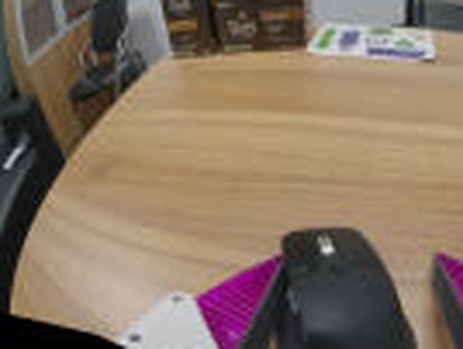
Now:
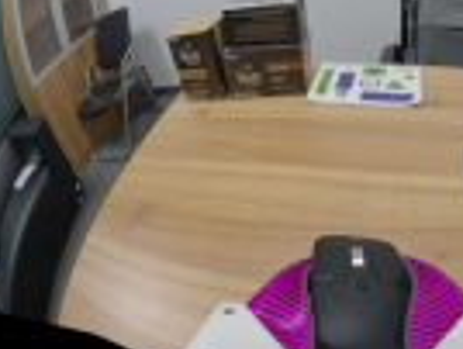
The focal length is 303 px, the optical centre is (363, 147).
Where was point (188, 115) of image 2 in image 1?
[172, 70]
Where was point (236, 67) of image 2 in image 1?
[229, 17]
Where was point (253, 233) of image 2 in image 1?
[229, 186]
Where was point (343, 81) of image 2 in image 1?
[347, 38]
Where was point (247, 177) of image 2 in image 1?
[228, 125]
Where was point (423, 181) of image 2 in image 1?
[444, 133]
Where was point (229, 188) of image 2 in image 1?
[206, 136]
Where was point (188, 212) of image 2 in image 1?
[155, 163]
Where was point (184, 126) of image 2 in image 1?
[167, 79]
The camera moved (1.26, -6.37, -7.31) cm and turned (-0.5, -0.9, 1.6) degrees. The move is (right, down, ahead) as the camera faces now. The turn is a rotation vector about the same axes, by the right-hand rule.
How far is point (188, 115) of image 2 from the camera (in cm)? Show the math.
In image 1: (172, 70)
Lens distortion: too large to triangulate
Estimated depth ≈ 49.9 cm
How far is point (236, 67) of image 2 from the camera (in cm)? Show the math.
In image 1: (229, 17)
Lens distortion: too large to triangulate
Estimated depth ≈ 48.6 cm
